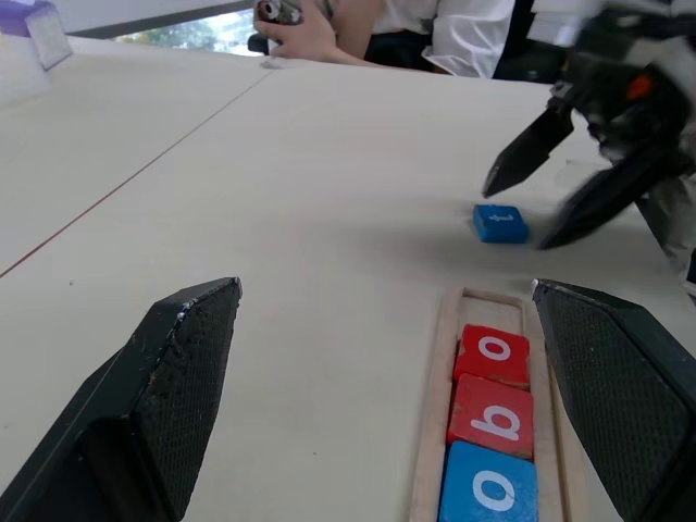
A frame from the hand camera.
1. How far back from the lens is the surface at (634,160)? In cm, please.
Roughly 21.3 centimetres
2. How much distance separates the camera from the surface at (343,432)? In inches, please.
Roughly 6.8 inches
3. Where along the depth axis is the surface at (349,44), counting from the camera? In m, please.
Roughly 0.787 metres
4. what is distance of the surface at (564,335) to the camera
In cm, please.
Roughly 8.7 centimetres
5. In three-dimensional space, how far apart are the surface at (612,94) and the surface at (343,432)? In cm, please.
Roughly 21.0 centimetres
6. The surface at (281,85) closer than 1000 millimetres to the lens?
Yes
